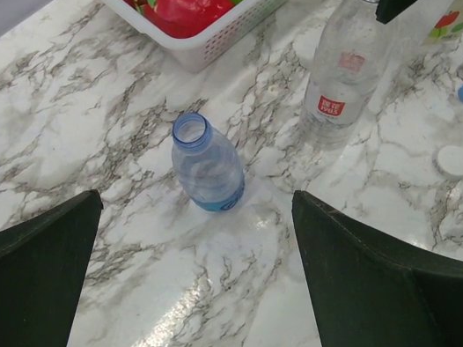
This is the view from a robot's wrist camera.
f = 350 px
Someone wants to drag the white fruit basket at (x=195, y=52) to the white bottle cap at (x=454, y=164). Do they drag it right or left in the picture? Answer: right
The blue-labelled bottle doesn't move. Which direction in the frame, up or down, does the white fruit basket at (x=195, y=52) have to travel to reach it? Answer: down
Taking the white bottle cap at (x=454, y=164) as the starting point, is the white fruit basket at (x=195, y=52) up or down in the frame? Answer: up
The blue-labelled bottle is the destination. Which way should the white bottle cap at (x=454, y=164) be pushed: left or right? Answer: left
